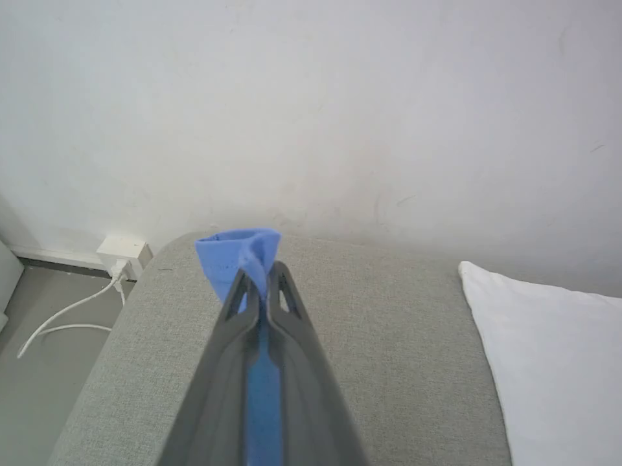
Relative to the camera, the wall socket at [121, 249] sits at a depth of 62.1 cm.
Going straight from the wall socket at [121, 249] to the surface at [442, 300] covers 59.9 cm.
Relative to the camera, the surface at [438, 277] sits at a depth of 40.7 cm.
